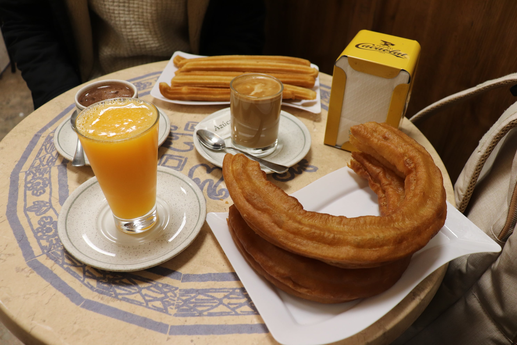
1. Where along the depth axis is the saucer with printed text at column 284, row 147, counting from the camera? Give it in cm. No need to be exact. Just the number.
56
2. Where along the depth axis is the spot at column 103, row 64, counting from the camera? Give it in cm. No need to be exact. Just the number.
83
3. Where along the depth axis is the tall juice glass at column 124, row 157, counting from the camera? Give it in cm. No need to be exact. Just the number.
40
4. Where along the depth axis is the napkin dispenser at column 370, row 84, counting from the camera? Give it in cm. No need to be exact. Just the number.
51
5. Where along the depth axis is the white speckled saucer at column 125, row 247, counting from the camera? Give it in cm. No need to be exact. Just the number.
43
